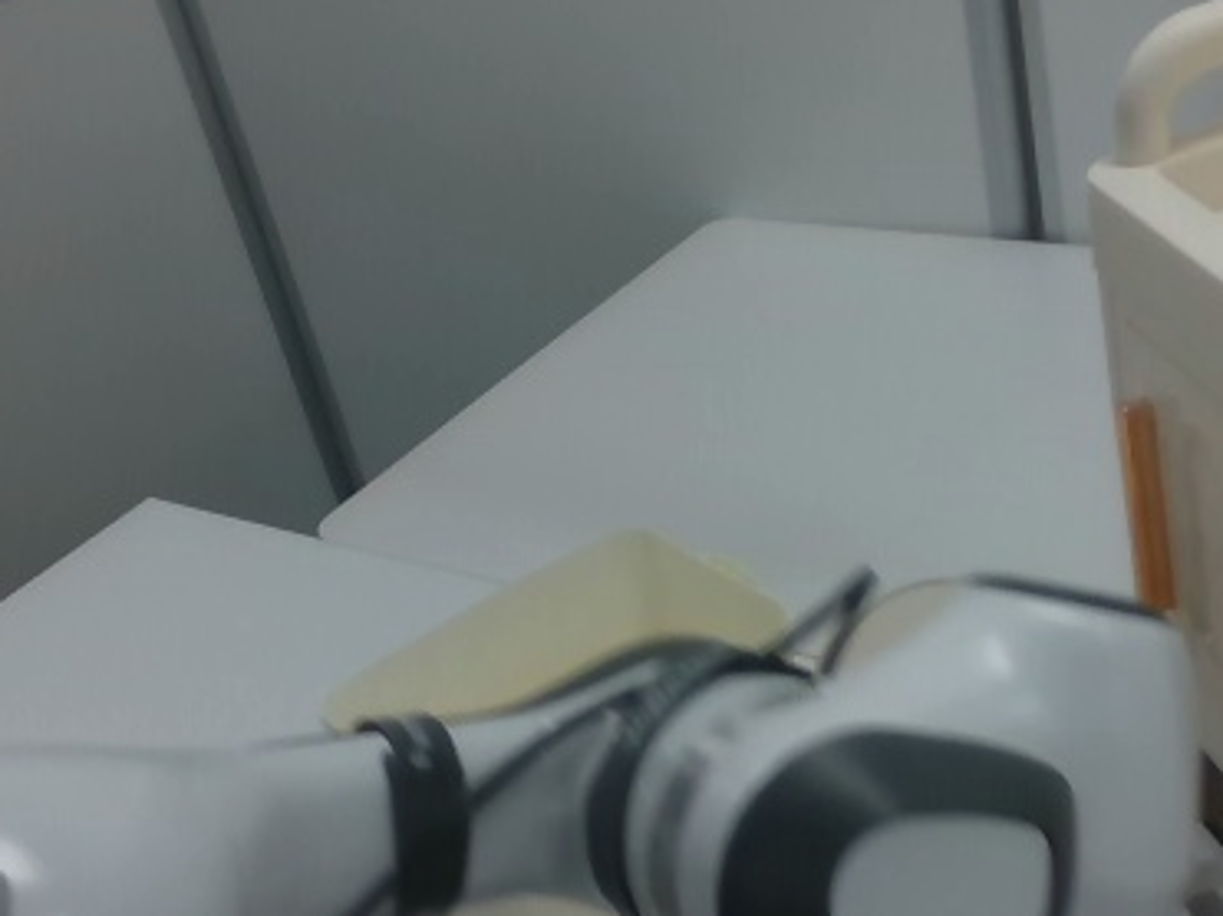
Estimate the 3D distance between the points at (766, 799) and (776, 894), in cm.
2.6
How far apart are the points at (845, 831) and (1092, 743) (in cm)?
9.2
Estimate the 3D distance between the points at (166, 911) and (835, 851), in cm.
18.0
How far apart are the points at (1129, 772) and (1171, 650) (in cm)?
4.1
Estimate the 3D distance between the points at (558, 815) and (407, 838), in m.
0.05
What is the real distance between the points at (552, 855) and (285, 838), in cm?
10.1
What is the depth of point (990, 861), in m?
0.56
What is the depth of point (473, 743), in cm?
62.9
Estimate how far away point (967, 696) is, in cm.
57.9
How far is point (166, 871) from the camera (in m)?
0.47
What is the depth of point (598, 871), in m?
0.63
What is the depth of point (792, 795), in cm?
54.9
